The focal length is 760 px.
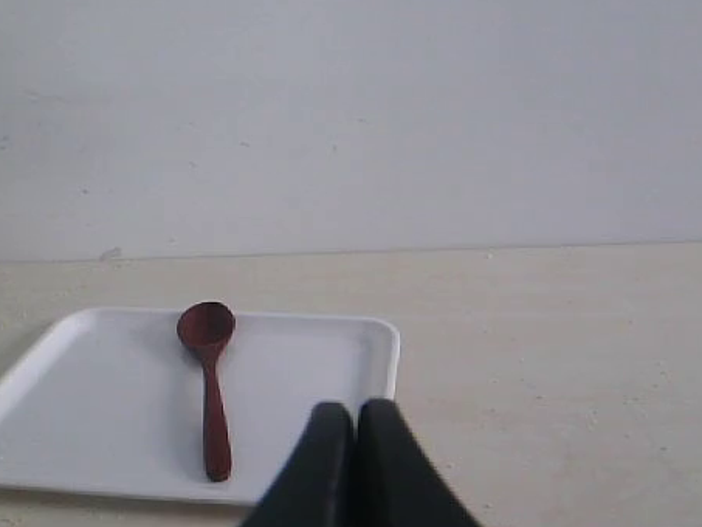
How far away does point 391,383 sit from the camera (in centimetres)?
49.8

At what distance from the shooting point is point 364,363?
1.759 ft

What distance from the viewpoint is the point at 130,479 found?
0.438 m

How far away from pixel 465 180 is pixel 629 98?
151 mm

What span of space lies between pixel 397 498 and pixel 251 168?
1.966 ft

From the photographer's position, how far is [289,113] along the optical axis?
64.6 cm

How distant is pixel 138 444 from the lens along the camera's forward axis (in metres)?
0.466

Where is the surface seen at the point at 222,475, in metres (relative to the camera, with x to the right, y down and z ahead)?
(-0.072, 0.119, 0.433)

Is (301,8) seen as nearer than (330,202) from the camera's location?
Yes

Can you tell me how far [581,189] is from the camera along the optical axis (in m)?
0.677

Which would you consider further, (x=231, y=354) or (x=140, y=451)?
(x=231, y=354)

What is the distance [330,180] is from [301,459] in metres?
0.587

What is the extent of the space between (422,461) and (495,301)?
1.733 ft

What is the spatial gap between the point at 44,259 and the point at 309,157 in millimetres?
266

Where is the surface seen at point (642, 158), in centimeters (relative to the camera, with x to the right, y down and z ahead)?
(25.3, -9.1, 66.3)

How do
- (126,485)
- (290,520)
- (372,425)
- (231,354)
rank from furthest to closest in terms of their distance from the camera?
(231,354) → (126,485) → (372,425) → (290,520)

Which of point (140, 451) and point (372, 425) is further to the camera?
point (140, 451)

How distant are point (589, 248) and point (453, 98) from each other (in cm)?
19.2

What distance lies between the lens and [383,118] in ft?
2.124

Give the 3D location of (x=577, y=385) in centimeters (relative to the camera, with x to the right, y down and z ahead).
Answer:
(15.0, 8.1, 50.9)

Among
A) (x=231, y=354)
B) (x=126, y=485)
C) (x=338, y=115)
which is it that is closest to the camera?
(x=126, y=485)

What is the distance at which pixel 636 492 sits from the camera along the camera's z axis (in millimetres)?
418

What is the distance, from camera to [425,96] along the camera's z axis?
25.10 inches
